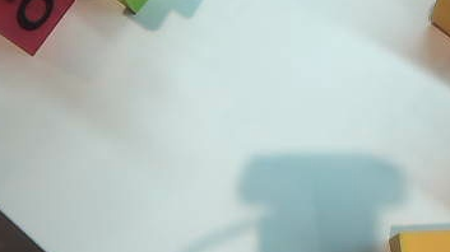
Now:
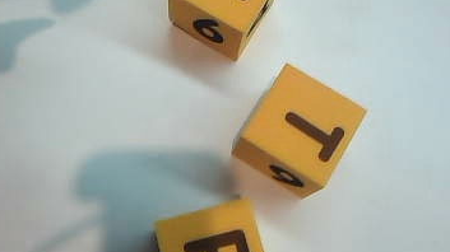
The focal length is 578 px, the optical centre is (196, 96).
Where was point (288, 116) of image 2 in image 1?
out of view
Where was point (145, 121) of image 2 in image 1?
[389, 124]
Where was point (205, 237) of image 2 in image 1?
out of view
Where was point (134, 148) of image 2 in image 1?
[374, 150]
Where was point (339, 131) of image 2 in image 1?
out of view
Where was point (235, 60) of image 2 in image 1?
out of view
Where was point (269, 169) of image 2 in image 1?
out of view
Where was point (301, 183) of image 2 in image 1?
out of view
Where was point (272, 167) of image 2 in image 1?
out of view
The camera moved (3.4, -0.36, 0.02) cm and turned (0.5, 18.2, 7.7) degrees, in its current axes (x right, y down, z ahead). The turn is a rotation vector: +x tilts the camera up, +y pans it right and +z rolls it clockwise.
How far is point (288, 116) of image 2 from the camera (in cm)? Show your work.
Same point in image 1: out of view, so can't triangulate
Depth ~ 30.8 cm
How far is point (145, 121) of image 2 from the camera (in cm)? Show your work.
Same point in image 1: (389, 124)
Lens distortion: small
Corrected for the turn = (389, 124) rotated by (-0.5, -18.2, -7.7) degrees = (201, 115)
Disparity in x = 201 - 145 = 56 px
Pixels from centre = 201 - 196 = 5 px
Depth = (focal length * move right - pixels from centre * move ahead) / disparity = (578 * 3.4 - 5 * 0.02) / 56 = (1965.2 - 0.1) / 56 = 1965.1 / 56 = 35.1 cm
